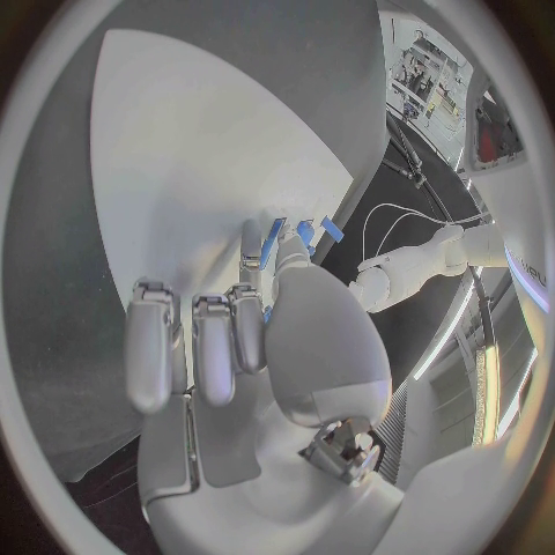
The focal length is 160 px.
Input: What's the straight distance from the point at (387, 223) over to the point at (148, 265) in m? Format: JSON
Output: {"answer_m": 0.809}
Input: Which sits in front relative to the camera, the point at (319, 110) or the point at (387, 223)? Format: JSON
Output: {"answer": "point at (319, 110)"}
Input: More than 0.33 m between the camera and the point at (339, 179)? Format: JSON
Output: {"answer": false}
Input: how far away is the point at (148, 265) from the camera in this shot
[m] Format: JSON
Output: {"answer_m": 0.069}
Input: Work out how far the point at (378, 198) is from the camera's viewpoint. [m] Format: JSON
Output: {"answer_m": 0.576}
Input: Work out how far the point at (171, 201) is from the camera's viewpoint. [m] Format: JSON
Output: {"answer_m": 0.062}
